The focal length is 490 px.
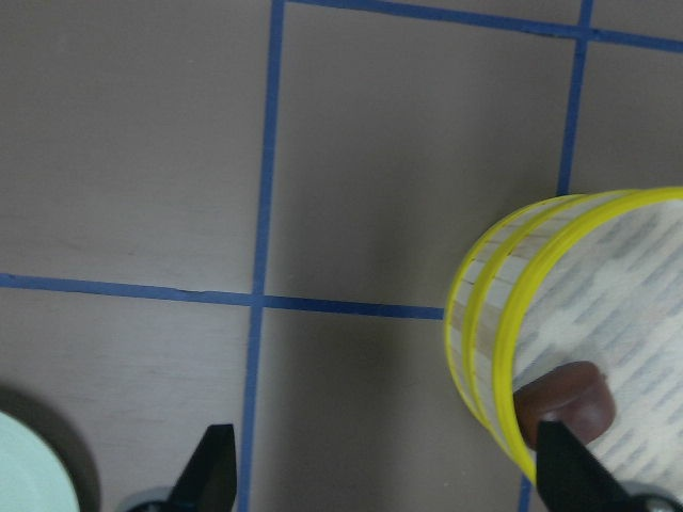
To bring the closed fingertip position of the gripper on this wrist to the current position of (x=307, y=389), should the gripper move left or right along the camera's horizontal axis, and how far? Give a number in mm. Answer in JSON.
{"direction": "left", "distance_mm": 44}

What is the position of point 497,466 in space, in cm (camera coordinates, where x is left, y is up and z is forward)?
(-13.1, -18.3, 42.7)

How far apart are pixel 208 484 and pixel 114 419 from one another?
0.333 meters

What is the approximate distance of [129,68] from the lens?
1.251 ft

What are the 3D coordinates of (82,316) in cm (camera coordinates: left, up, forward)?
(21.1, -4.9, 39.5)

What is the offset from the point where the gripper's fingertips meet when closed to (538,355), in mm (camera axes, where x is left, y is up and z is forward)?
(-117, -9, 170)

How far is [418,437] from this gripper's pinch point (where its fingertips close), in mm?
282

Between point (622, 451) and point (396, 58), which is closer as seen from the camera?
point (622, 451)

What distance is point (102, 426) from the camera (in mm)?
403

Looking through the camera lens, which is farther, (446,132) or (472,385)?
(446,132)

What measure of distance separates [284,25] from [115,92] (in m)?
0.141

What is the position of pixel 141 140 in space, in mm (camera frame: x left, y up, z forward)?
(160, 90, 386)

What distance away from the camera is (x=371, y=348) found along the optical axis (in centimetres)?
41.2

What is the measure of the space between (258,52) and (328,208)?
0.436ft

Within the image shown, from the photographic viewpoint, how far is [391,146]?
39.9cm

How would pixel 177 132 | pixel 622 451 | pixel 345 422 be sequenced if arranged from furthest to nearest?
1. pixel 345 422
2. pixel 177 132
3. pixel 622 451

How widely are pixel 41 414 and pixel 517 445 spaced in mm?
365

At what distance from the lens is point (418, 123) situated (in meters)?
0.399

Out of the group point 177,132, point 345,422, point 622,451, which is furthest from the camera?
point 345,422

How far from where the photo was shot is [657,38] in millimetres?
406

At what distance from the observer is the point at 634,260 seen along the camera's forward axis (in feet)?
1.080

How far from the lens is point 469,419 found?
0.422 meters

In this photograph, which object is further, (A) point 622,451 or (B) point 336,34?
(B) point 336,34

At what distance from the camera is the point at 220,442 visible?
0.134 metres

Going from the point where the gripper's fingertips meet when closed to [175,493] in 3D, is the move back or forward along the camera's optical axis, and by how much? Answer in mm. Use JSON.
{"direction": "back", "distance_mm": 48}

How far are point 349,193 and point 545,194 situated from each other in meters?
0.163

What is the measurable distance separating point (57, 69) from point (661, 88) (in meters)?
0.485
